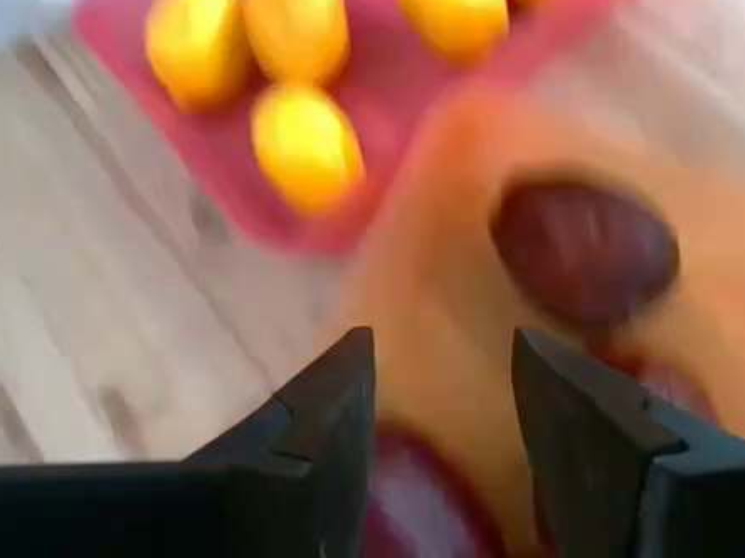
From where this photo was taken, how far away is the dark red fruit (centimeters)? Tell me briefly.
20.5 centimeters or so.
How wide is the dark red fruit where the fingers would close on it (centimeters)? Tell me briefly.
Close to 6.8 centimeters.
